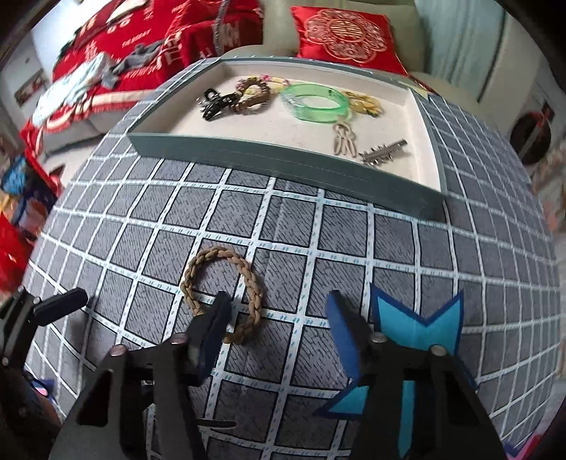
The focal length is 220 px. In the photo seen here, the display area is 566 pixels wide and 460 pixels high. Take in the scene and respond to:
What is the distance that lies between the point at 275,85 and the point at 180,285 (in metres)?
0.27

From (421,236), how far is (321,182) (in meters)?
0.09

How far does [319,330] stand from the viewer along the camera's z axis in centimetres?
11.8

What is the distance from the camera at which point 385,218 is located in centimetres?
14.9

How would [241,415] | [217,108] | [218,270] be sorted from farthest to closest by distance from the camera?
[217,108], [218,270], [241,415]

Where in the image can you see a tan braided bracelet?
[223, 283]

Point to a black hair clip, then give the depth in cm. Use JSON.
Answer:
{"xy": [216, 103], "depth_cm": 19.3}

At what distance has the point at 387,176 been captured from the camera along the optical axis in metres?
0.12

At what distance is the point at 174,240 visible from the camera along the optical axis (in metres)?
0.15

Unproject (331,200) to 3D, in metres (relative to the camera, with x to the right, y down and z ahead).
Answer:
(0.041, -0.030, 0.157)

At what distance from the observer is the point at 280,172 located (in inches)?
6.26

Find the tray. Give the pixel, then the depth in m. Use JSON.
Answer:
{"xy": [283, 159], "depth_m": 0.145}

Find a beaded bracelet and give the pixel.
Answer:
(253, 90)

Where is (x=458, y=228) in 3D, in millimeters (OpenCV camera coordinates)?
(161, -12, 144)

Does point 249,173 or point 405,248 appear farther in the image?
point 249,173

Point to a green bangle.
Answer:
(315, 101)

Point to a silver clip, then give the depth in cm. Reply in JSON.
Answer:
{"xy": [382, 154], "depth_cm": 16.8}

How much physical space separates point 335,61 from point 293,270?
2.496 feet

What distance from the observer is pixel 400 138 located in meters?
0.19

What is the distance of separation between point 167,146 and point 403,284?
21.9cm

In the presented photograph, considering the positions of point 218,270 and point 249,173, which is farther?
point 249,173

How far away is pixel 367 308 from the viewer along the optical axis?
12.2 cm

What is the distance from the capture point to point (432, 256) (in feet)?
0.44
